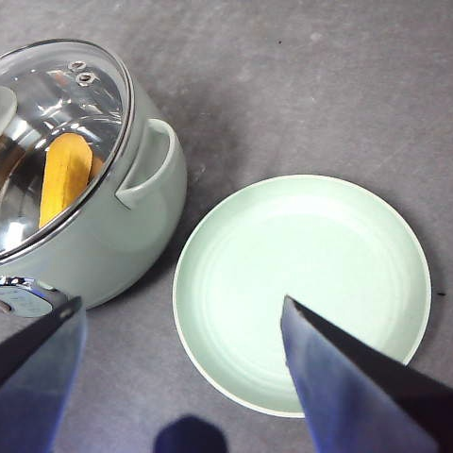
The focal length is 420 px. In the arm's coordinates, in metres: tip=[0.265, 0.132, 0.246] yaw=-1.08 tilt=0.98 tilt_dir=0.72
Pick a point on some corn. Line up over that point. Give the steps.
Corn: pixel (64, 174)
Where the gripper would land: (277, 416)
Offset right in the picture ~ -0.169 m
Offset up in the picture ~ 0.212 m
Picture right, in the arm's axes = (cos(yaw), sin(yaw)) = (cos(-1.08), sin(-1.08)) = (0.471, -0.882)
Picture up, in the arm's axes = (-sin(yaw), cos(yaw)) = (0.882, 0.471)
Move = offset right * picture right + offset up * picture up = -0.169 * (0.471, -0.882) + 0.212 * (0.882, 0.471) = (0.107, 0.249) m
Goal = tip + move = (0.265, 0.132) + (0.107, 0.249) = (0.372, 0.381) m
Distance to move = sqrt(0.107**2 + 0.249**2) = 0.271 m
Lined up before the move (within 0.02 m)? 0.271 >= 0.02, so no
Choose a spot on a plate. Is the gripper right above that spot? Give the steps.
Plate: pixel (299, 288)
Where the gripper would land: (277, 416)
Offset right in the picture ~ 0.029 m
Offset up in the picture ~ 0.100 m
Picture right, in the arm's axes = (cos(yaw), sin(yaw)) = (cos(-1.08), sin(-1.08)) = (0.471, -0.882)
Picture up, in the arm's axes = (-sin(yaw), cos(yaw)) = (0.882, 0.471)
Move = offset right * picture right + offset up * picture up = 0.029 * (0.471, -0.882) + 0.100 * (0.882, 0.471) = (0.102, 0.022) m
Goal = tip + move = (0.265, 0.132) + (0.102, 0.022) = (0.367, 0.154) m
Distance to move = sqrt(0.102**2 + 0.022**2) = 0.104 m
Lined up (within 0.02 m)? 0.104 >= 0.02, so no
